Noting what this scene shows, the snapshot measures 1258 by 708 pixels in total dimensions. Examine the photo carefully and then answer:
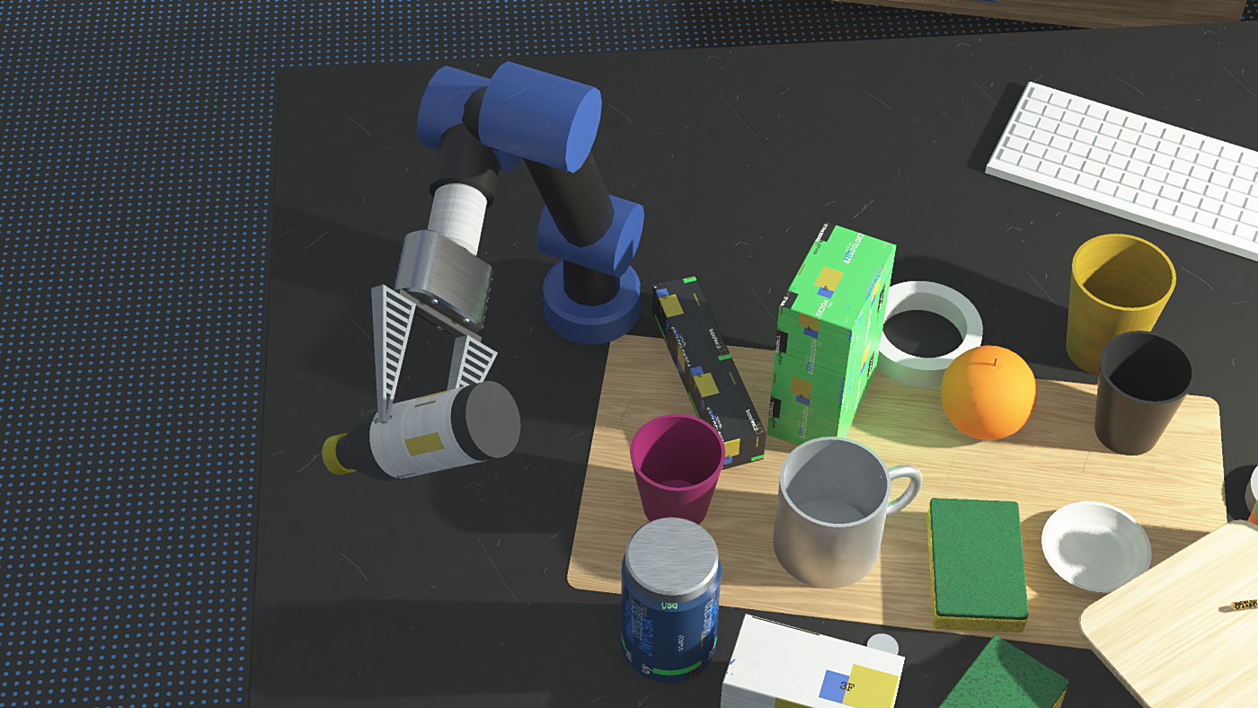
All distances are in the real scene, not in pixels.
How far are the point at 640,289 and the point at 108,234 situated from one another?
1.419m

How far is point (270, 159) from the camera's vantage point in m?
3.021

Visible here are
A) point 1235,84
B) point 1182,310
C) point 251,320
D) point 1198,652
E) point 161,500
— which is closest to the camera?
point 1198,652

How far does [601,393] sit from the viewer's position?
5.611 feet

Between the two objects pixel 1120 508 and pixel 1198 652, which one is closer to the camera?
pixel 1198 652

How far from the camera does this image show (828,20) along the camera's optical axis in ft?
10.598

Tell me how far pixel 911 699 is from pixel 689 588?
0.220m

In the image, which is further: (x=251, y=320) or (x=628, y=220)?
(x=251, y=320)

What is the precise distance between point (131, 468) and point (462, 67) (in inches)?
37.47

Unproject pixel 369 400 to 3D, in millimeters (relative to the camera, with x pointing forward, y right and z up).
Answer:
(1705, -226, -40)

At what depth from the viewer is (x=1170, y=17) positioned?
118.65 inches

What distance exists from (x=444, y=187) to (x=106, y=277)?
1.499 meters

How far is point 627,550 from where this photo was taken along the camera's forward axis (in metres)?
1.453

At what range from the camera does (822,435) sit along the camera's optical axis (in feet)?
5.405

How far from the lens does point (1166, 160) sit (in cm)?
187.2

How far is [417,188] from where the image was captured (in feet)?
6.127

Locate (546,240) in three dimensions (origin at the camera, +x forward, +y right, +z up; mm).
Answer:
(1670, -70, 97)

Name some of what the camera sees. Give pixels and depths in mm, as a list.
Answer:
- bowl (1095, 545): 1606 mm
- mug (835, 497): 1630 mm
